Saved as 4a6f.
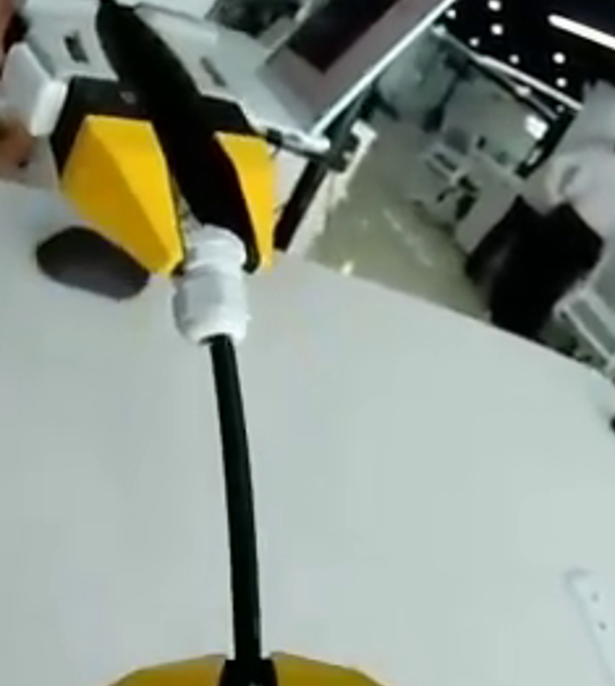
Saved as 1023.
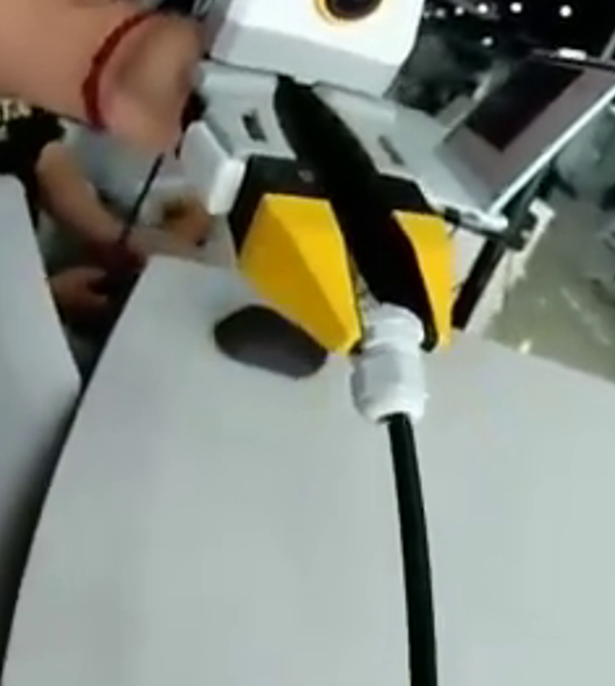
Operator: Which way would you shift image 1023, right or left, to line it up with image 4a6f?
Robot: left
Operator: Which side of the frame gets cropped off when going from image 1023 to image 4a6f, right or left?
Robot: left
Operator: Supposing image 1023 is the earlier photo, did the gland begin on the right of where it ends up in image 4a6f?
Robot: yes
